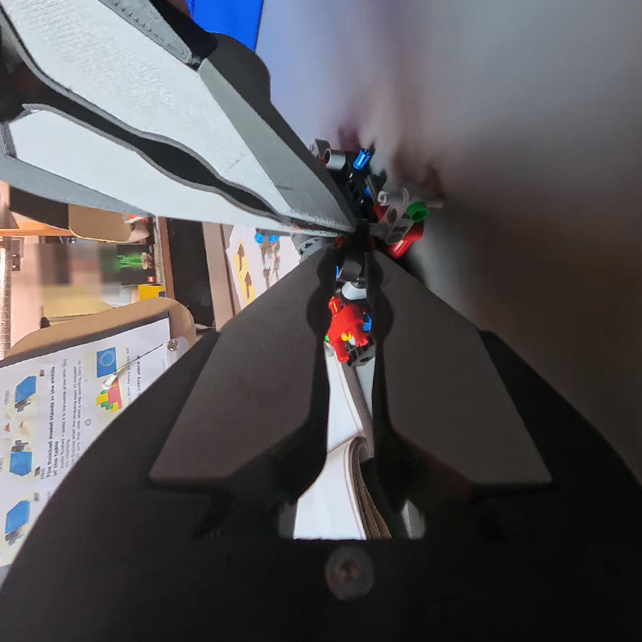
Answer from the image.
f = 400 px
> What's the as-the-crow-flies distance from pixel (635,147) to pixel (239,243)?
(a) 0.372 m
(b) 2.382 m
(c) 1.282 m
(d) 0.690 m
(a) 0.372 m
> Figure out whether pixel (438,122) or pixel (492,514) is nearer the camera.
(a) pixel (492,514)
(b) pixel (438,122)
(a) pixel (492,514)
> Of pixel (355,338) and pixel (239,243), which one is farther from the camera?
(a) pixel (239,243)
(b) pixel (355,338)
(a) pixel (239,243)
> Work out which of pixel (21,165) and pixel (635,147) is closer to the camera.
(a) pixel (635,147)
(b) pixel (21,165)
(a) pixel (635,147)
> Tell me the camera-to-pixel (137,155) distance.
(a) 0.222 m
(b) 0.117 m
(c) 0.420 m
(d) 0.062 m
(b) 0.117 m
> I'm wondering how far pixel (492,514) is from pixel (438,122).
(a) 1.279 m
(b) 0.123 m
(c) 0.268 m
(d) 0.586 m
(b) 0.123 m
